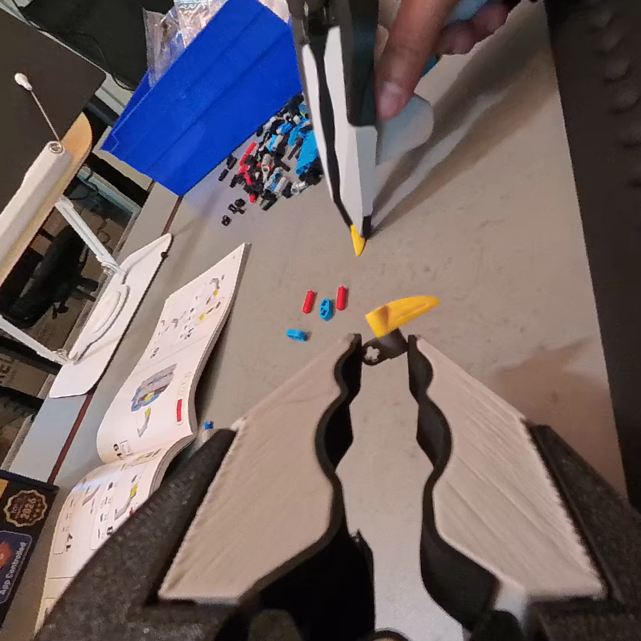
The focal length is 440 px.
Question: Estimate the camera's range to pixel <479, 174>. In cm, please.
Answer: Around 24.1 cm.

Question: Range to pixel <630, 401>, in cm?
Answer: The camera is 10.8 cm from pixel <630, 401>.

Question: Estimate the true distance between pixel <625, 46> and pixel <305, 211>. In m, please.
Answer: approx 0.237 m

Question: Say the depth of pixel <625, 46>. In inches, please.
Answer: 7.2 in, roughly.

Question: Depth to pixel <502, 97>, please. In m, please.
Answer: I'd say 0.264 m.

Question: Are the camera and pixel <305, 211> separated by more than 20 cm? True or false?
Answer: True

